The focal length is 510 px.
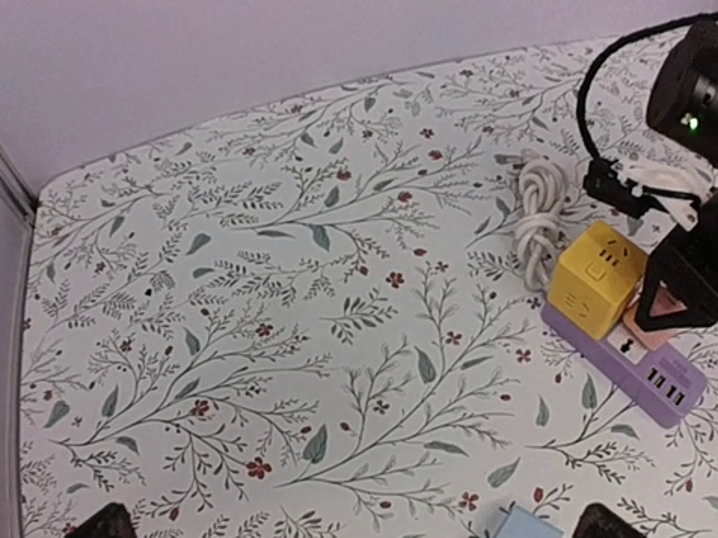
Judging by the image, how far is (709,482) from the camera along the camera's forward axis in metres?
0.33

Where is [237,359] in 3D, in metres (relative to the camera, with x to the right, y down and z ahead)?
(-0.107, 0.079, 0.439)

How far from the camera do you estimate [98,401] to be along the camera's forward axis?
0.42 m

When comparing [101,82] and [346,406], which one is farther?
[101,82]

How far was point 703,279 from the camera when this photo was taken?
0.27m

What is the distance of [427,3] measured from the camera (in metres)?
0.60

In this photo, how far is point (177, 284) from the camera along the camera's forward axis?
1.619 feet

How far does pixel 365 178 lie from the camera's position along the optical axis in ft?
1.83

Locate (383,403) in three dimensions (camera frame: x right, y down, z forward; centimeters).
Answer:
(2.0, 10.8, 40.6)

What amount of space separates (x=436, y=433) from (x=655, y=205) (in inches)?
9.35

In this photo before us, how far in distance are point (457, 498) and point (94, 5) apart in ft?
1.99

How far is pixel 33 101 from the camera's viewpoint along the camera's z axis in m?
0.53

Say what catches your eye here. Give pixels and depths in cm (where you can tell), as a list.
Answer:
- plug (647, 333): 36.3 cm
- coiled white cable (534, 211)
- cube (596, 275): 35.3 cm
- strip (637, 369): 36.4 cm

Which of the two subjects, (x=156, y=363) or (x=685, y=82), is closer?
(x=685, y=82)

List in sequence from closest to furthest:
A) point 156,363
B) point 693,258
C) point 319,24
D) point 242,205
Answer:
point 693,258
point 156,363
point 242,205
point 319,24

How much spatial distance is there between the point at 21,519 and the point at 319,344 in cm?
32.5

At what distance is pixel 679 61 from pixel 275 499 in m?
0.40

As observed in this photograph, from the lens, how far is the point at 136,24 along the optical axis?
510 mm
